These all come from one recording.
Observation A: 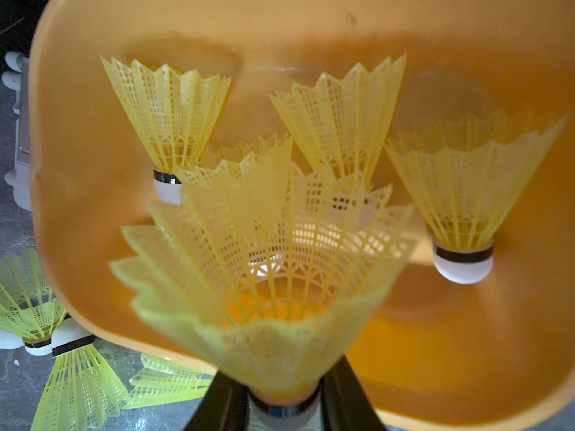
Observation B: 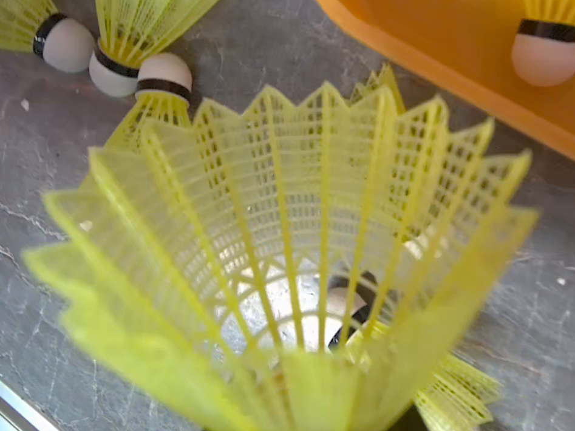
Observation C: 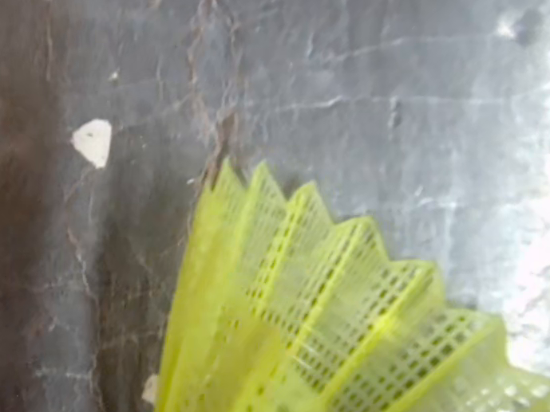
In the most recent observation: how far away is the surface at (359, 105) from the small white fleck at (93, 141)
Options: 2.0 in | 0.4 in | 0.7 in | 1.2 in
2.0 in

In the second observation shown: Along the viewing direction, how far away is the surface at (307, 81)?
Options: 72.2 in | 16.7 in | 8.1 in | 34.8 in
8.1 in

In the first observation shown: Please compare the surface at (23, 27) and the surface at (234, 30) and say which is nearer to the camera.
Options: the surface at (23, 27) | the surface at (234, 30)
the surface at (234, 30)

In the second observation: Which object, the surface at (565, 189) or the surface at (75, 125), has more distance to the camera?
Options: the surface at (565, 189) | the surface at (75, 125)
the surface at (75, 125)

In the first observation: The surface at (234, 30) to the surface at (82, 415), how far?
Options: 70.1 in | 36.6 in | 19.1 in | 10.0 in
10.0 in

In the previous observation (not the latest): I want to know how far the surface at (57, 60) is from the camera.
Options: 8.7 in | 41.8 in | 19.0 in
8.7 in

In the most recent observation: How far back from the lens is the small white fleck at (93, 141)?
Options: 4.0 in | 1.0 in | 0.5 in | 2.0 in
4.0 in

